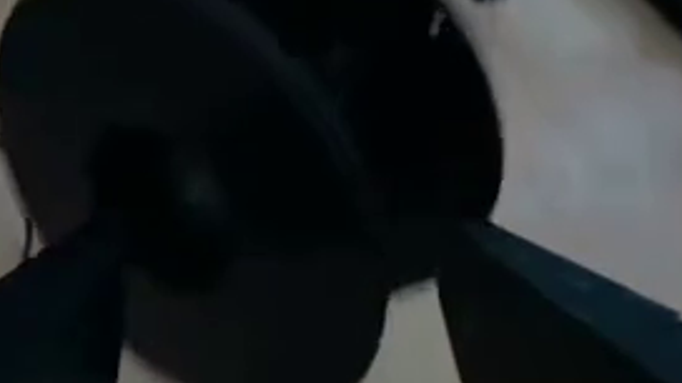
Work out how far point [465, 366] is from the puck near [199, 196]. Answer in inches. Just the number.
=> 1.7
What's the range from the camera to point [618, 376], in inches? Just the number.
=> 2.9
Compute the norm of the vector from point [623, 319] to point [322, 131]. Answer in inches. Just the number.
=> 1.7
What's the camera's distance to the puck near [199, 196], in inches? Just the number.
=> 4.7
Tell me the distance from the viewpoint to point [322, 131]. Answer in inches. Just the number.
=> 4.2
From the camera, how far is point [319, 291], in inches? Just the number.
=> 4.6
